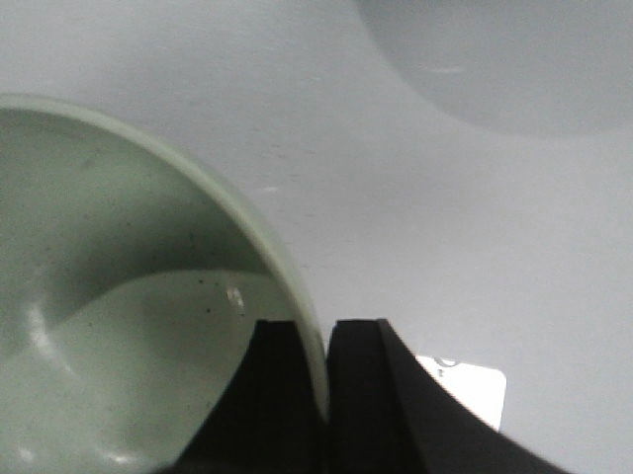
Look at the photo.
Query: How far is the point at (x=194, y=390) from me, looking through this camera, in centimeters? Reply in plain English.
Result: In camera coordinates, the point at (x=194, y=390) has a depth of 15.5 centimeters.
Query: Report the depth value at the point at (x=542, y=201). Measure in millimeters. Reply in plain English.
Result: In this image, the depth of the point at (x=542, y=201) is roughly 226 millimeters.
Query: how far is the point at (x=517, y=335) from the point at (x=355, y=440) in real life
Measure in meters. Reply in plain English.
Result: The distance from the point at (x=355, y=440) to the point at (x=517, y=335) is 0.176 meters.
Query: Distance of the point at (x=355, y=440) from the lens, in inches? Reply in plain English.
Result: Measured from the camera, the point at (x=355, y=440) is 3.0 inches away.
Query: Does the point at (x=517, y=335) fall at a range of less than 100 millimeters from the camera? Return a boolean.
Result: false
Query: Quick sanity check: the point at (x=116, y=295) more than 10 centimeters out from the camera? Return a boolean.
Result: true
